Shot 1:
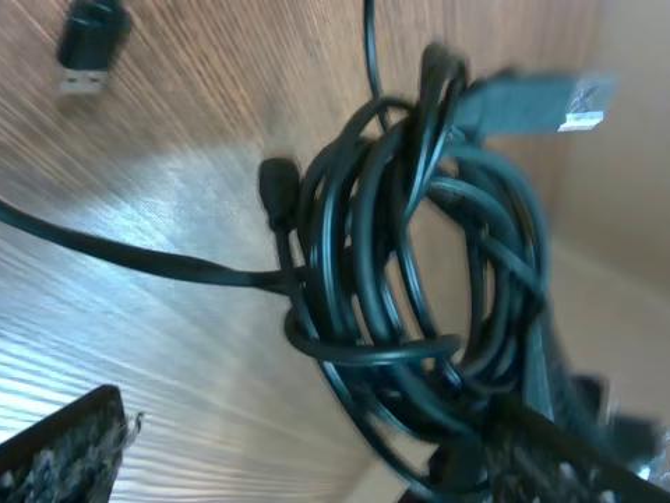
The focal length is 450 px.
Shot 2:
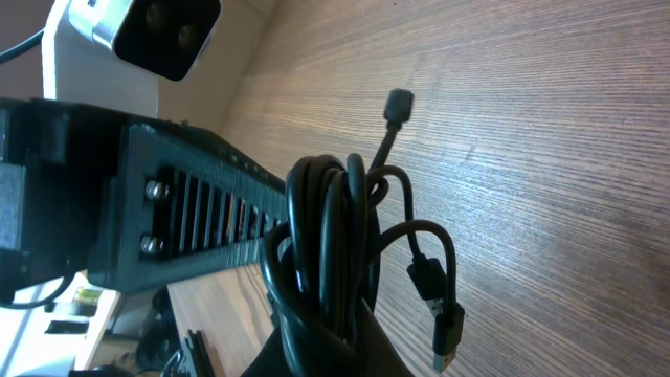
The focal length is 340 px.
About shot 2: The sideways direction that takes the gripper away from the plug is left.
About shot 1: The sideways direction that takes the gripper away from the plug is right.
